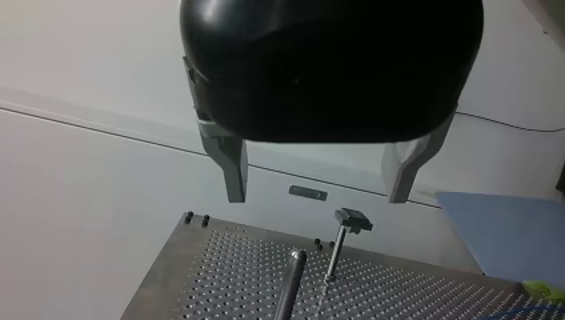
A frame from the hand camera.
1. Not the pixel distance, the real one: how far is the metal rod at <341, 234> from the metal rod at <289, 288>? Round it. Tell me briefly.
Around 35 centimeters, point to point.
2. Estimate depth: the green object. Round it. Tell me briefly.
Approximately 80 centimeters.
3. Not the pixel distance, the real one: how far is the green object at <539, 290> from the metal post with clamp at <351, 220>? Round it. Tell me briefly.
Straight line: 50 centimeters.
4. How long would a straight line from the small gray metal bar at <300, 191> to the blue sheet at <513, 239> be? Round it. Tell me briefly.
Looks like 60 centimeters.
